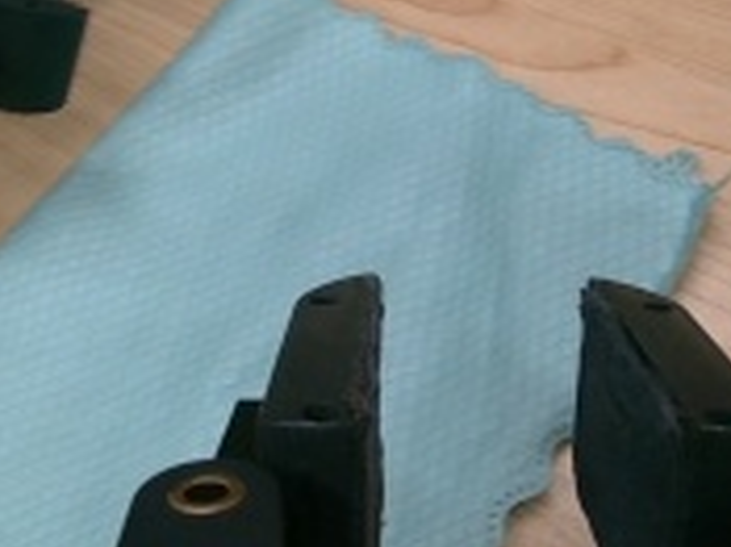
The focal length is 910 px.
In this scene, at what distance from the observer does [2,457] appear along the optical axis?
175 millimetres

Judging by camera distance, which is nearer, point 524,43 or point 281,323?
point 281,323

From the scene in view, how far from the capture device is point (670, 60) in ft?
0.623

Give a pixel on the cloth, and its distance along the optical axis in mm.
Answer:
(215, 373), 174 mm

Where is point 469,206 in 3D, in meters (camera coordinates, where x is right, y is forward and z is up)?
(0.021, 0.181, 0.013)

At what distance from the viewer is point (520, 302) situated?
16.7 centimetres

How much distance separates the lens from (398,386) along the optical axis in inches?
6.45

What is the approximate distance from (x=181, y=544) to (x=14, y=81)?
145 mm

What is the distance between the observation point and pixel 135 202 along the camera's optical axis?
202mm

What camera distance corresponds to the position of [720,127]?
178mm

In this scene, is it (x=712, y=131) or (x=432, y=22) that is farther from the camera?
(x=432, y=22)

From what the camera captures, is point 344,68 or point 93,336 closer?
point 93,336

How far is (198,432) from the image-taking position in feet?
0.551

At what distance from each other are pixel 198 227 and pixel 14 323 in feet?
0.140

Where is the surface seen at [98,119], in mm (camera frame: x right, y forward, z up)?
(-63, 220, 36)

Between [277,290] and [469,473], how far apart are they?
55 millimetres

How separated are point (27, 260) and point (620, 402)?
0.150 metres

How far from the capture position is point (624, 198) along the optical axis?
172mm
